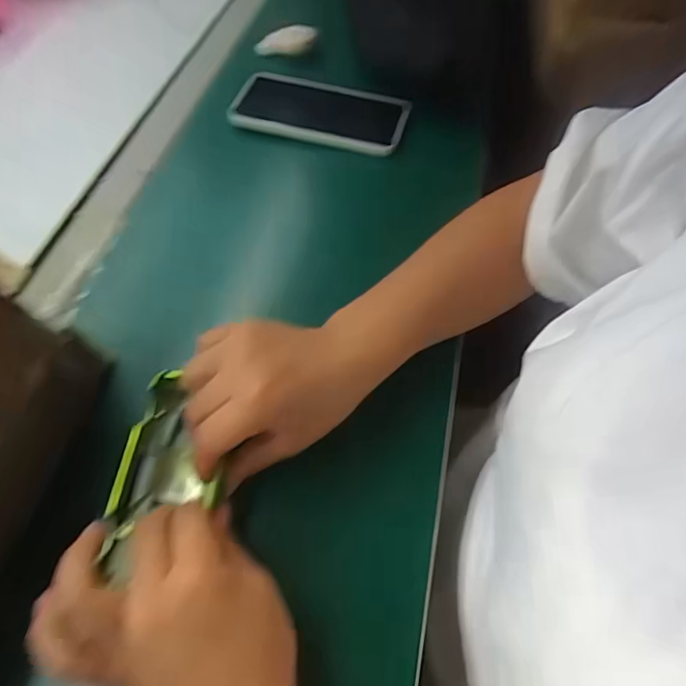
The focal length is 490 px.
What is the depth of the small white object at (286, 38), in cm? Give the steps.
Endpoints: (255, 44), (314, 44)
True size ~ 6.7 cm
Size in the image = 314 - 255 = 59 px
Depth = focal length * true size / size in the image = 490 * 6.7 / 59 = 55.6 cm
